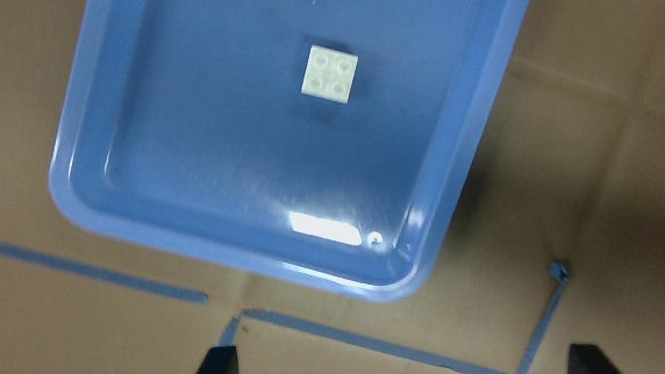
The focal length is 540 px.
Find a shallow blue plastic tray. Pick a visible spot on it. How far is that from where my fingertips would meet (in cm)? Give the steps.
Where the fingertips would meet: pixel (405, 351), depth ≈ 16.0 cm
Shallow blue plastic tray: pixel (195, 151), depth ≈ 42.4 cm
Ahead = object depth − fingertip depth = 42.4 − 16.0 = 26.4 cm
Right of the fingertips ≈ -14.5 cm
Down from the fingertips ≈ -6.2 cm
Distance = √(ahead² + right² + down²) = √(26.4² + (-14.5)² + (-6.2)²) = 30.8 cm
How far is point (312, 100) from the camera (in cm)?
42.5
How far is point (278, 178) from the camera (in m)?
0.43
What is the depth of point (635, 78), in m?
0.45
